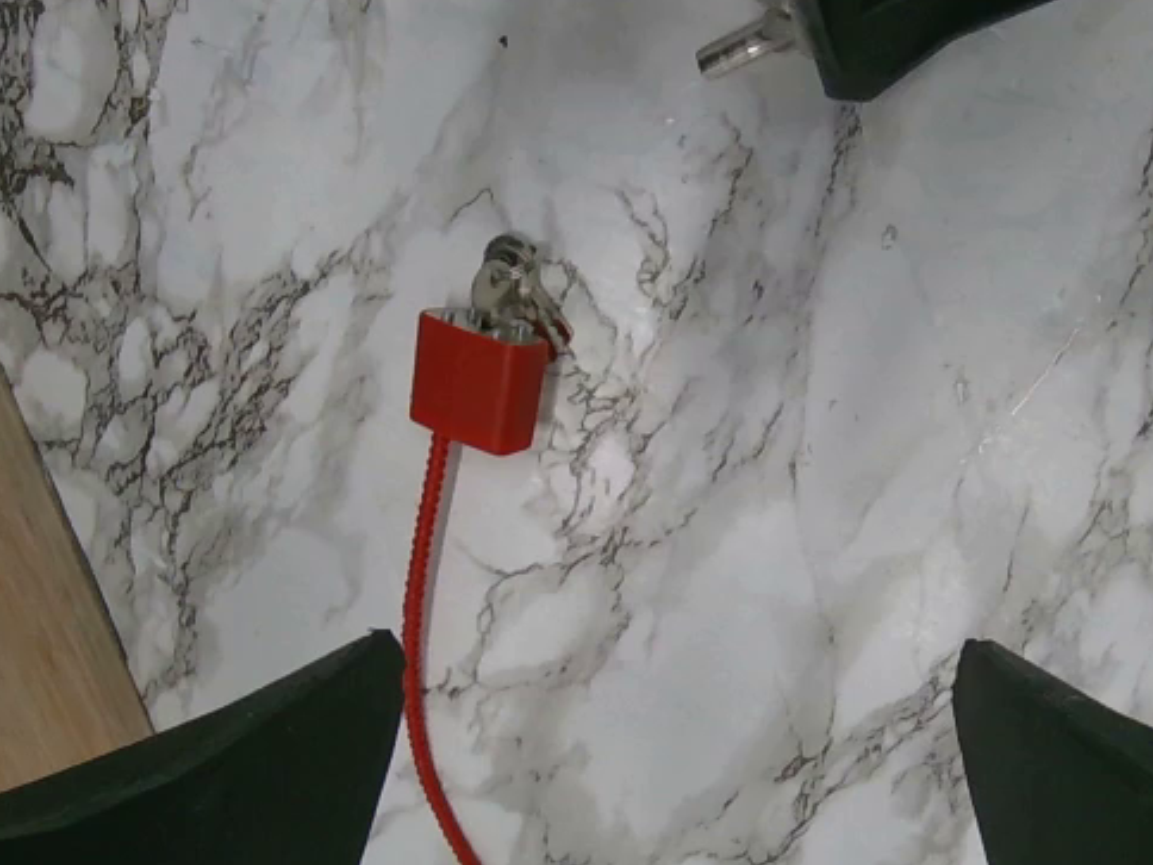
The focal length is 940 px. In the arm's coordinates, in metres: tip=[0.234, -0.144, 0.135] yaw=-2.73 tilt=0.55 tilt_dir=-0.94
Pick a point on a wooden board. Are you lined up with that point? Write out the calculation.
Wooden board: at (46, 701)
Going straight down, the gripper lands at: (754, 470)
Gap right in the image ~ -0.241 m
Gap up in the image ~ -0.086 m
Image right, in the arm's axes = (cos(yaw), sin(yaw)) = (cos(-2.73), sin(-2.73)) = (-0.916, -0.400)
Image up, in the arm's axes = (-sin(yaw), cos(yaw)) = (0.400, -0.916)
Move = gap right * image right + gap up * image up = -0.241 * (-0.916, -0.400) + (-0.086) * (0.400, -0.916) = (0.186, 0.175) m
New position = tip + move = (0.234, -0.144) + (0.186, 0.175) = (0.420, 0.031) m
Length of the move = sqrt(0.186**2 + 0.175**2) = 0.255 m
Lined up (within 0.02 m)? 0.255 >= 0.02, so no
